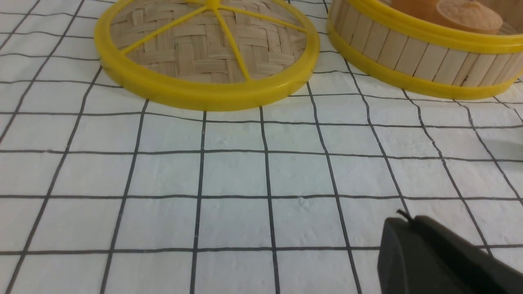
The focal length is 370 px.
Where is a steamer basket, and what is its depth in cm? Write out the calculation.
Location: (211, 55)
Endpoints: (100, 55), (317, 55)
Span in the image = 317 − 100 = 217 px
Real span ≈ 20.5 cm
Distance from the camera = focal length × real span / span in the image = 370 × 20.5 / 217 = 35.0 cm
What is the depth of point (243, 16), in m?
0.375
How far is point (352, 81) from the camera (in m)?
0.374
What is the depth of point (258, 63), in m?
0.343
